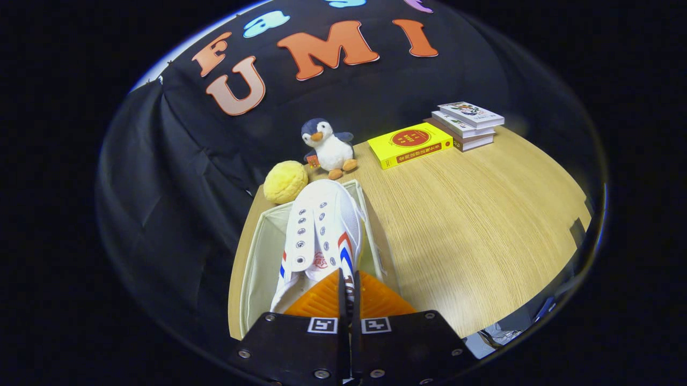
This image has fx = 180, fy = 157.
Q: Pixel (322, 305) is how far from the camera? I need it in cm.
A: 8.8 cm
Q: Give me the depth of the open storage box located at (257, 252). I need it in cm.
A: 24.2 cm
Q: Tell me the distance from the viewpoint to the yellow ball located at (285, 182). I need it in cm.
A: 51.4 cm
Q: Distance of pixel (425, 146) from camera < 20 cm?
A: nope
